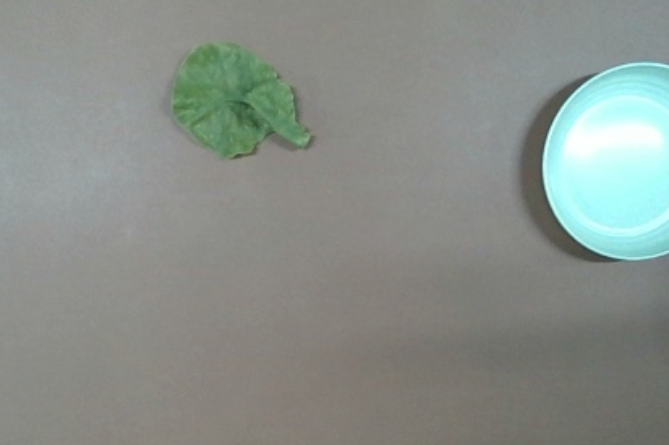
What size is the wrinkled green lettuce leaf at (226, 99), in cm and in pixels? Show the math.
Physical size ≈ 12.1 cm
Edges: (173, 108), (291, 90)
Size in pixels = √((291 − 173)² + (108 − 90)²) = 119 px
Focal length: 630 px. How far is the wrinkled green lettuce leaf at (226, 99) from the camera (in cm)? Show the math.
Distance from the camera = focal length × physical size / size in pixels = 630 × 12.1 / 119 = 64.1 cm
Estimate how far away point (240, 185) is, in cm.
65.4
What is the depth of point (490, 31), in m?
0.64
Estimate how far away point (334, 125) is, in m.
0.65
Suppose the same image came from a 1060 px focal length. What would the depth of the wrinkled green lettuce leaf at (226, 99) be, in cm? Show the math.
Distance from the camera = focal length × physical size / size in pixels = 1060 × 12.1 / 119 = 107.8 cm
